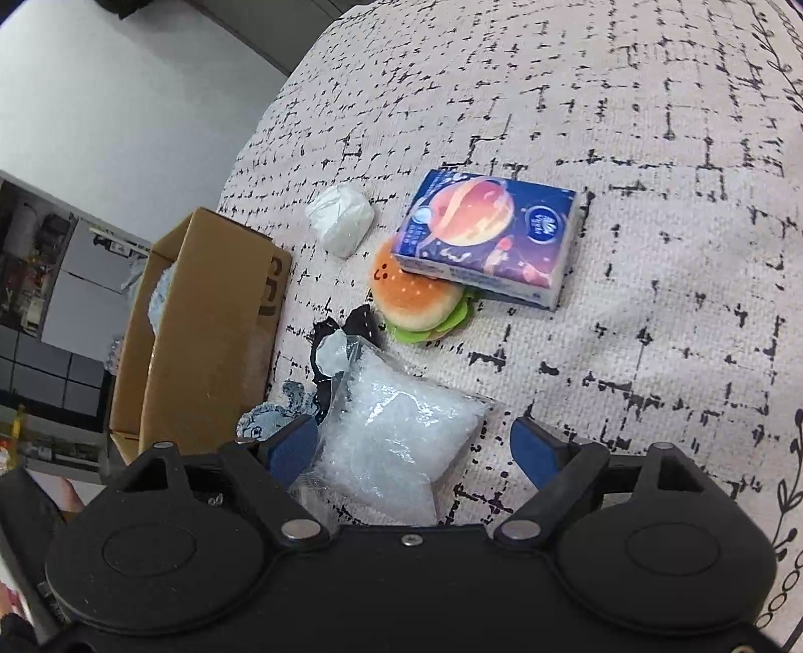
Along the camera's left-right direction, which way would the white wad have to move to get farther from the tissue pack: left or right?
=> left
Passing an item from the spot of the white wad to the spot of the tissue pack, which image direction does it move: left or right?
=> right
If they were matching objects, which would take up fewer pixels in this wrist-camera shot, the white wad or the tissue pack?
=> the white wad
